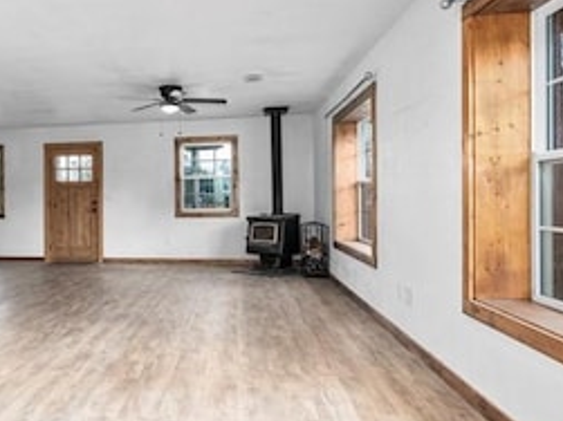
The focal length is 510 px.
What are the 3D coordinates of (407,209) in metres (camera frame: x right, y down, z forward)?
(0.79, -0.01, 4.02)

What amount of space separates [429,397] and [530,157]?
4.40ft

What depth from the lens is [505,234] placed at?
2930mm

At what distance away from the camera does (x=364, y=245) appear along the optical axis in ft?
19.6

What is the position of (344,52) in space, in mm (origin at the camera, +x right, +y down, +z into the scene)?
(468, -1447, 4961)

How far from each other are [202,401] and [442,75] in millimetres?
2312

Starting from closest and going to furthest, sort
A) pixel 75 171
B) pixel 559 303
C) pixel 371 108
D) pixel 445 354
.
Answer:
pixel 559 303 → pixel 445 354 → pixel 371 108 → pixel 75 171

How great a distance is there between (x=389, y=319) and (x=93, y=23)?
10.7ft

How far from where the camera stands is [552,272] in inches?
111

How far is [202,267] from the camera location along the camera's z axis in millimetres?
8012

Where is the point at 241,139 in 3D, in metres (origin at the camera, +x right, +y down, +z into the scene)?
(-0.77, -1.14, 8.31)

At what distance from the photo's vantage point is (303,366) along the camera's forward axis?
3509 millimetres

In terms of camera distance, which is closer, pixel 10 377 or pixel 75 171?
pixel 10 377

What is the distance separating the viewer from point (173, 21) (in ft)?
12.0

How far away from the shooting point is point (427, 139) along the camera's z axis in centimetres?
358

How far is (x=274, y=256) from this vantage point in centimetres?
767

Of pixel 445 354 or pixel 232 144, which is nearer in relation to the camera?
pixel 445 354

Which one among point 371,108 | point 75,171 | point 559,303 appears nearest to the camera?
point 559,303

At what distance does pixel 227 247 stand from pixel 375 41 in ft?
15.1

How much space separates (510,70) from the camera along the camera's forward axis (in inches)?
114

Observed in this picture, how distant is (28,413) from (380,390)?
1936 millimetres

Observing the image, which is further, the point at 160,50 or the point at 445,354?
the point at 160,50

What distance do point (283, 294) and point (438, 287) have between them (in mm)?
2853
